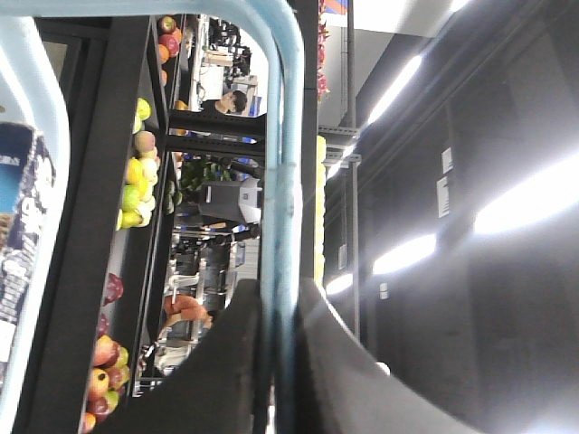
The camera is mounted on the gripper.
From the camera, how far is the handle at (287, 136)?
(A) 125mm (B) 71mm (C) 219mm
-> A
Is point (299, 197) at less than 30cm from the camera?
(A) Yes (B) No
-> A
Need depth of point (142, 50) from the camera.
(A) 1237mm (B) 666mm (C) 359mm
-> A
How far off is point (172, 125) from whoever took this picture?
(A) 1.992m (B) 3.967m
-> A
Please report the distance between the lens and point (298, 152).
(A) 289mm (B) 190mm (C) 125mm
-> C
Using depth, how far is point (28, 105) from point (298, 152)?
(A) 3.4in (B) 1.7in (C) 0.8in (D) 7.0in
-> D
